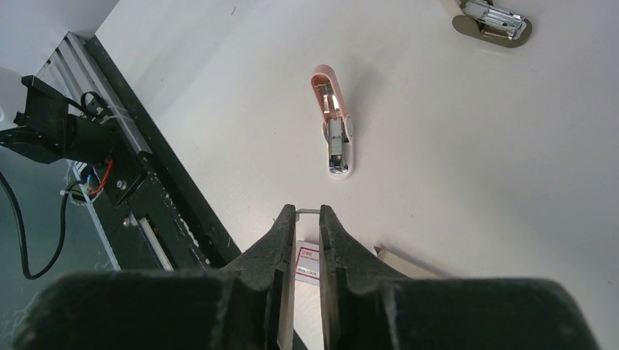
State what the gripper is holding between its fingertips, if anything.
A thin, silvery metal strip
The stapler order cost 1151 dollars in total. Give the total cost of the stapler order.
1151 dollars
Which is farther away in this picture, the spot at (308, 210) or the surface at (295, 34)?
Probably the surface at (295, 34).
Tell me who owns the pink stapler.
Can't tell from the photo
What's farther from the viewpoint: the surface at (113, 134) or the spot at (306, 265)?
The farther one is the surface at (113, 134).
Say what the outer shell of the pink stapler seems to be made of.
It seems to be made of plastic.
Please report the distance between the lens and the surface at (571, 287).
The surface at (571, 287) sits about 23.4 cm away.
